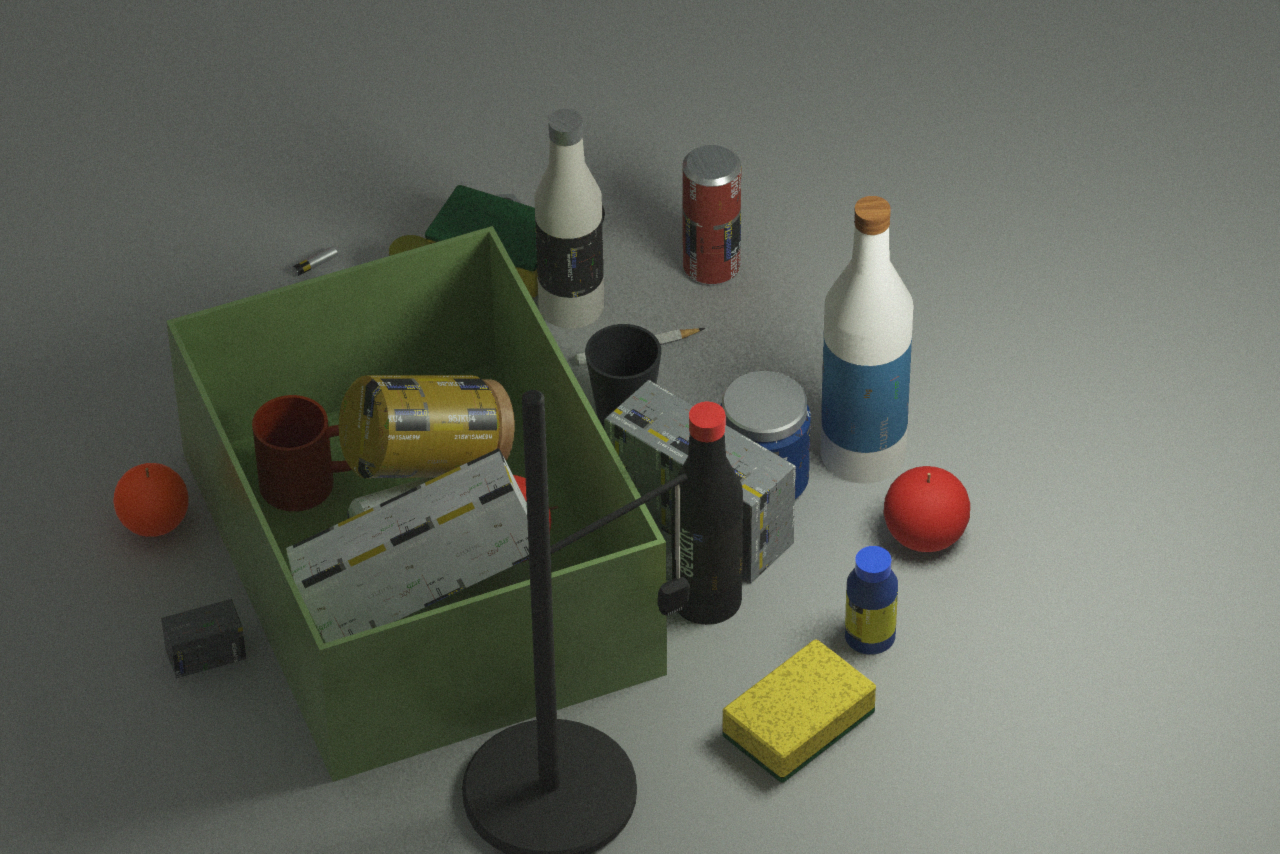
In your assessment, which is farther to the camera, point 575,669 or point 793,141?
point 793,141

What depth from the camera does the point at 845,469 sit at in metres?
3.866

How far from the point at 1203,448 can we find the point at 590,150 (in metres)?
0.671

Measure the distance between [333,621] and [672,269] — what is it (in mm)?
606

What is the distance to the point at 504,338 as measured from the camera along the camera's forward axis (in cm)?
391.4

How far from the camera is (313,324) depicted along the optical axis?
3.848 metres

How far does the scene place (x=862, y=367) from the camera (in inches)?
148.26

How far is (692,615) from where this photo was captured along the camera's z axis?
12.336ft

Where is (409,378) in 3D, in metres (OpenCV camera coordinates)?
(-0.195, -0.041, 3.716)

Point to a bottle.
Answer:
(709, 521)

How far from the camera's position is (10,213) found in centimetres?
411.8

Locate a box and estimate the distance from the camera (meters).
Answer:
(203, 638), 3.706 meters

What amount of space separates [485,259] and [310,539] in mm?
355

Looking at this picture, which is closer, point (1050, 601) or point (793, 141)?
point (1050, 601)

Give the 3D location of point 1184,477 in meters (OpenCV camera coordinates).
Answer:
(0.479, 0.044, 3.874)

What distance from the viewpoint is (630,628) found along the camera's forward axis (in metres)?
3.664

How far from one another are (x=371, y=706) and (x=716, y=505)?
0.332 m

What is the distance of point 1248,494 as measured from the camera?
386.0cm
